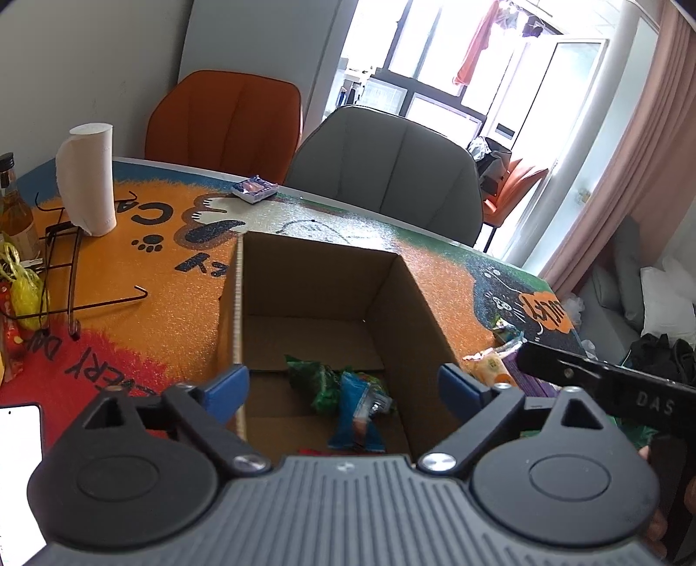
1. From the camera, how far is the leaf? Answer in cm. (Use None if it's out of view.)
None
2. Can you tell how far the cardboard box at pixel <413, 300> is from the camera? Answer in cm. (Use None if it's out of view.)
In camera coordinates, the cardboard box at pixel <413, 300> has a depth of 27.8 centimeters.
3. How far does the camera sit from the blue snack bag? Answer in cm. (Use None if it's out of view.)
The scene depth at the blue snack bag is 23.3 centimeters.
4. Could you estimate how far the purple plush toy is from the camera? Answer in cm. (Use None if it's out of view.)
None
